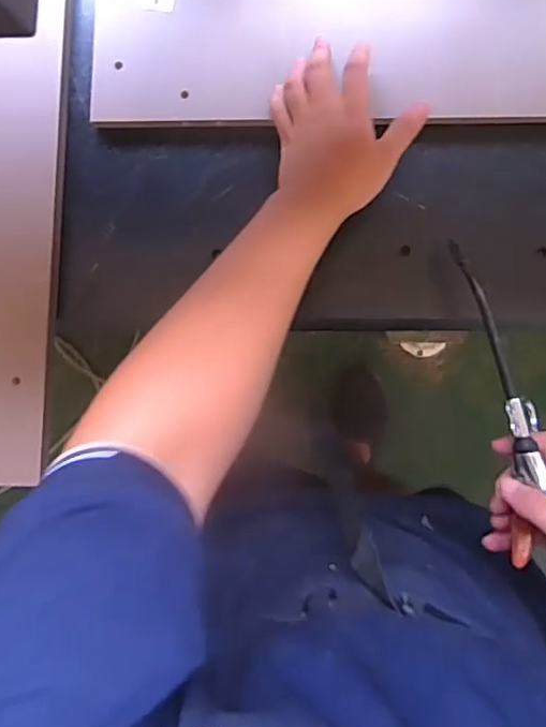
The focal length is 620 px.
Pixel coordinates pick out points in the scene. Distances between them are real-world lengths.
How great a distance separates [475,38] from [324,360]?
0.83 metres

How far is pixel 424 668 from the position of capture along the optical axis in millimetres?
351

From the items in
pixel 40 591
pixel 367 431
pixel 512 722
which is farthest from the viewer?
pixel 367 431

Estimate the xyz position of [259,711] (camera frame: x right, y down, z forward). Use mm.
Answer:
(-5, 139, 293)

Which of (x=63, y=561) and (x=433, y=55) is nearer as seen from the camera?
(x=63, y=561)

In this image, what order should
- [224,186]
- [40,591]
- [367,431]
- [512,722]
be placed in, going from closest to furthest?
[40,591] < [512,722] < [224,186] < [367,431]

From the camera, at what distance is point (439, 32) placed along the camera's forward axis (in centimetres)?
51.3

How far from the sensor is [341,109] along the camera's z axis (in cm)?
47.1

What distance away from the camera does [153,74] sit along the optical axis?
53.1 centimetres

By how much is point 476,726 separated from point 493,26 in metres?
0.51

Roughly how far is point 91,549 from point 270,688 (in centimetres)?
10.4

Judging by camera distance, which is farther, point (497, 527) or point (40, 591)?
point (497, 527)

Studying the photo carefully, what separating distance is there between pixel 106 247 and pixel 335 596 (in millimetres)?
345

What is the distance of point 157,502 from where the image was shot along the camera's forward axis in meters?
0.32

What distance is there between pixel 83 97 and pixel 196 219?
0.16 m

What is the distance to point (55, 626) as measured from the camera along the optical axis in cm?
27.3

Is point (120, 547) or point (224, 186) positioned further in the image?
point (224, 186)

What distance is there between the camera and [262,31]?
0.53 meters

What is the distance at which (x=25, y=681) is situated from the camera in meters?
0.26

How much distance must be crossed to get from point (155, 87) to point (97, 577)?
417 millimetres

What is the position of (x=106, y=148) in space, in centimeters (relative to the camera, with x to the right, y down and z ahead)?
(-15.7, -20.5, 56.2)

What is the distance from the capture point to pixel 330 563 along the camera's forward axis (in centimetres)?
52.9

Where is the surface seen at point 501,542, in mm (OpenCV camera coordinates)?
(176, 131, 503)
